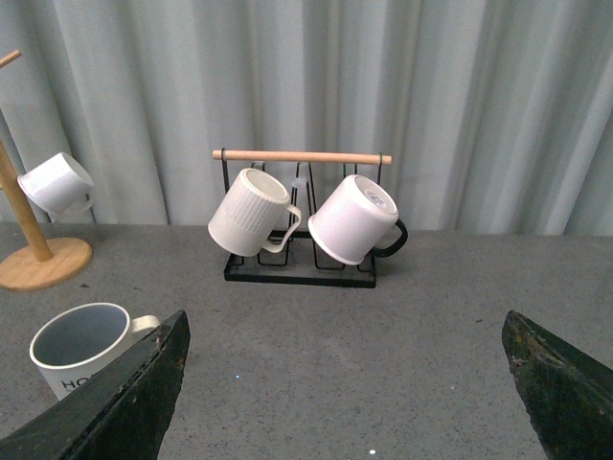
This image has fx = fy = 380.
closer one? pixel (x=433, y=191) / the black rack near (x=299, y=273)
the black rack near (x=299, y=273)

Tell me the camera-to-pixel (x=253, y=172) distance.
about 20.4 inches

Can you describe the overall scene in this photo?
Several pale mugs are arranged on a dark grey surface in front of a light grey curtain. Two rest on a black metal rack with a wooden bar, one hangs from a wooden stand at the left, and another sits on the surface nearby. Dark gripper fingers reach in from the lower corners.

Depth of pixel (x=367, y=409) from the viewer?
about 15.2 inches

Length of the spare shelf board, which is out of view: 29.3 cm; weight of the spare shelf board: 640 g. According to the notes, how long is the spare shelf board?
The spare shelf board is 29.3 cm long.

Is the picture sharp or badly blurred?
Fairly sharp

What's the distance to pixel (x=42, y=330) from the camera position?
about 13.6 inches

